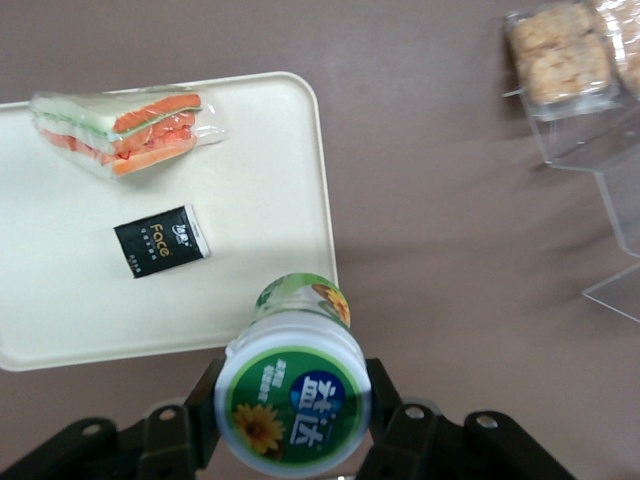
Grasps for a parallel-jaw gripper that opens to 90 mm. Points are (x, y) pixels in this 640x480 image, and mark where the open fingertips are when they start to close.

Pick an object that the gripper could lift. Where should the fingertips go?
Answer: [[155, 206], [183, 268]]

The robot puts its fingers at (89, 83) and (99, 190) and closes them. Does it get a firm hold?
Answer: Yes

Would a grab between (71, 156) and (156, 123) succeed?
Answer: No

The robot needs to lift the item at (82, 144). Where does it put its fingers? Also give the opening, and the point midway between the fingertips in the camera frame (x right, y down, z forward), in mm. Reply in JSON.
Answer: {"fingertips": [[94, 81], [97, 192]], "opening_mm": 87, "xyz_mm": [-183, -82, 306]}

